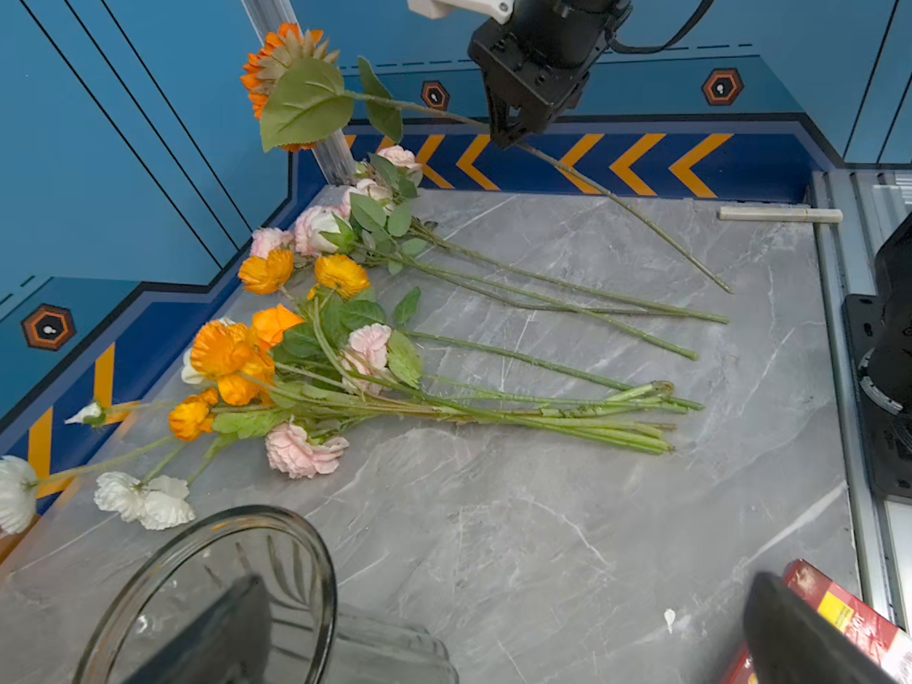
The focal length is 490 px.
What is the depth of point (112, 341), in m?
0.562
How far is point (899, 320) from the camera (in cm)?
34.4
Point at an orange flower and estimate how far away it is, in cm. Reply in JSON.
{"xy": [267, 272], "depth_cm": 56.6}
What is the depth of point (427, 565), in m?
0.395
